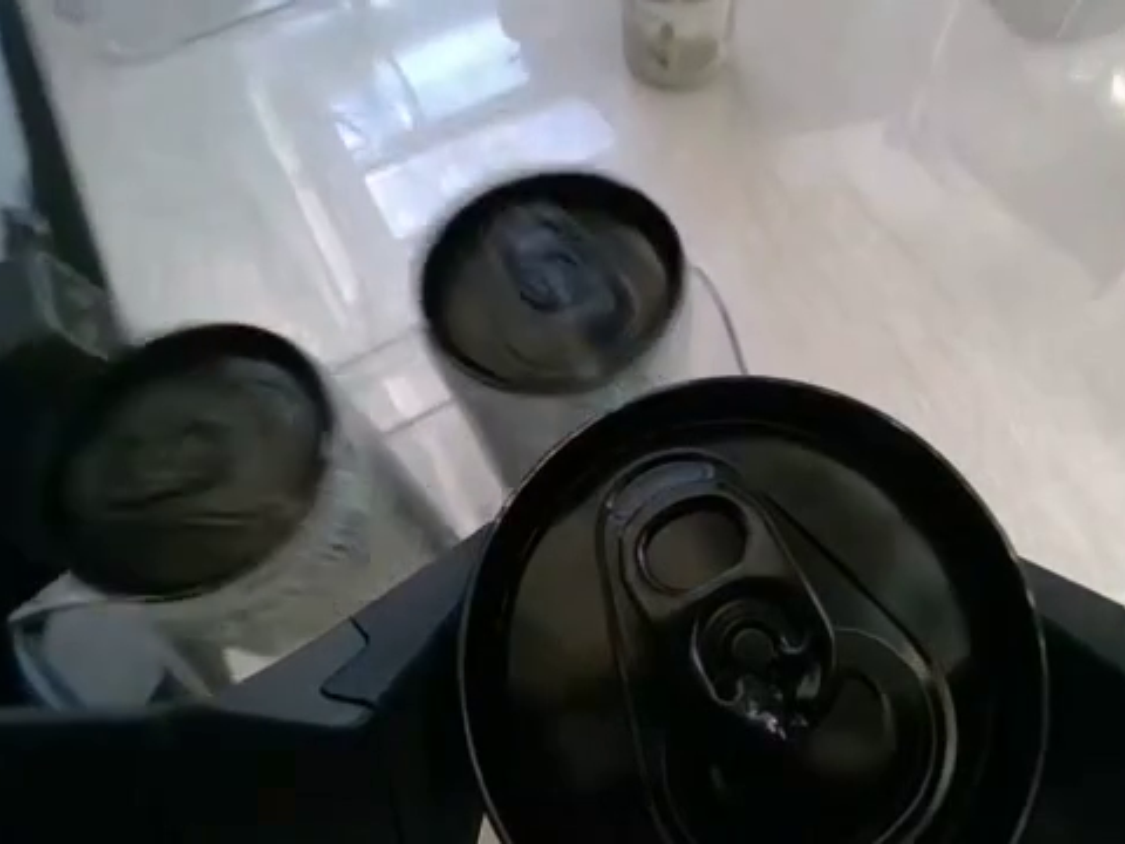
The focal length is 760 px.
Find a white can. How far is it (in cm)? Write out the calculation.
Position in the image: (671, 59)
Edge pixels: (624, 44), (730, 44)
Span in pixels = 730 - 624 = 106 px
True span ≈ 5.3 cm
Distance from the camera = focal length * true span / span in pixels = 760 * 5.3 / 106 = 38.0 cm
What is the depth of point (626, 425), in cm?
8.3
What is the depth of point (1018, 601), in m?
0.076
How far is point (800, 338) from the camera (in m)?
0.337
